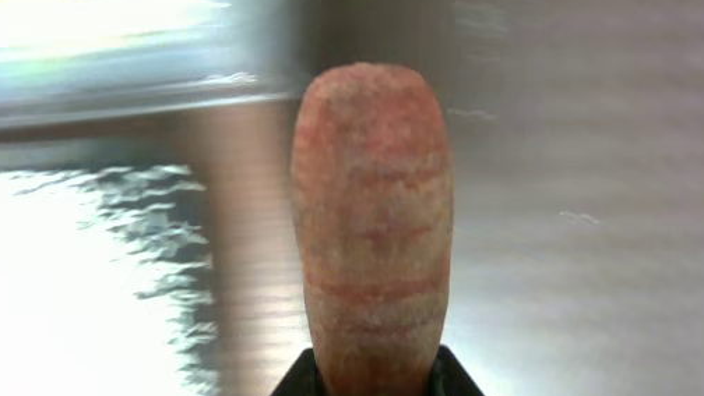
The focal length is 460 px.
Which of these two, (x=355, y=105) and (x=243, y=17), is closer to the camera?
(x=355, y=105)

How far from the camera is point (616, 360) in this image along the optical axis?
7.85 inches

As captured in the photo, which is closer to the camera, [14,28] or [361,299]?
[361,299]

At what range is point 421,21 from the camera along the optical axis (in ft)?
0.63

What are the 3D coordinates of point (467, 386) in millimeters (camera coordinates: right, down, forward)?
(19, 31, 72)

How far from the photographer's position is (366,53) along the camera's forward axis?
194 mm

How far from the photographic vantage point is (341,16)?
19.2cm

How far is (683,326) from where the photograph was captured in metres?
0.20

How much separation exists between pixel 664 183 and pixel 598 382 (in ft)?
0.31

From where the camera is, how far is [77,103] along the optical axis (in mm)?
197

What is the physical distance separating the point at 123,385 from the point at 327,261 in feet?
0.58

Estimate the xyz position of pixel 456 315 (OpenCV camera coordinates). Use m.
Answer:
(0.047, 0.053, 0.200)

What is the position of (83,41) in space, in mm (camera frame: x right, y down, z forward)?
(-112, -65, 193)

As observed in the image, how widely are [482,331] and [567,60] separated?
0.12 meters

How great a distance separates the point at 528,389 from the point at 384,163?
17.5 centimetres

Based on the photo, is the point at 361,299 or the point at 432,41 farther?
the point at 432,41

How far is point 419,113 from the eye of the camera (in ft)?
0.26

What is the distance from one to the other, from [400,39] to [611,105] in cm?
9.6

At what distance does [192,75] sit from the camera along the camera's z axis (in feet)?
0.64

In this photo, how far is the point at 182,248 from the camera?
0.20m

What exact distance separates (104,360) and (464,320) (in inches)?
6.41
